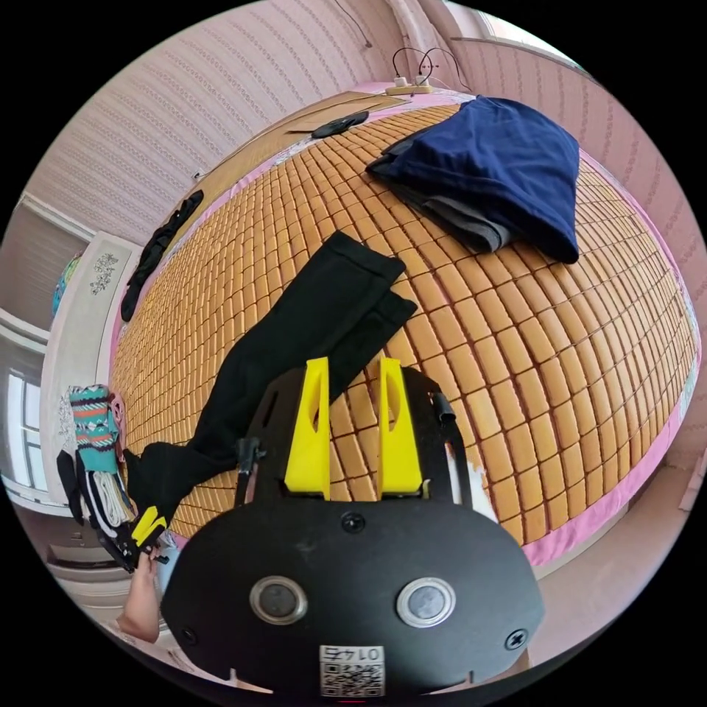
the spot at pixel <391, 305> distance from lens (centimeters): 17
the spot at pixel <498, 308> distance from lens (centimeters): 14
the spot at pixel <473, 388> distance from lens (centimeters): 13
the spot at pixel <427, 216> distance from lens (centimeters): 18
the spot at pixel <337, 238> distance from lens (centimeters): 20
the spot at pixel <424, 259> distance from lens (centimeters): 17
